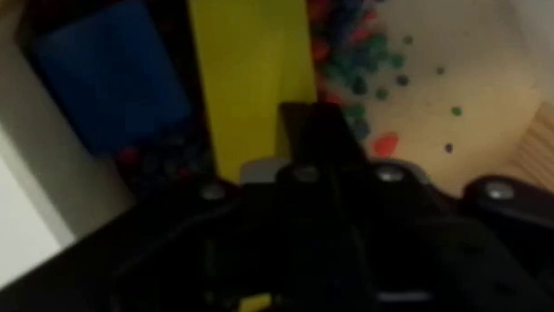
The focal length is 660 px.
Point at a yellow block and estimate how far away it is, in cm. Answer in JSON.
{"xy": [249, 21], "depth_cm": 16.4}
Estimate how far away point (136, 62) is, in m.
0.17
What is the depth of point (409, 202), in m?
0.12
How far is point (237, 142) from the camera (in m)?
0.17
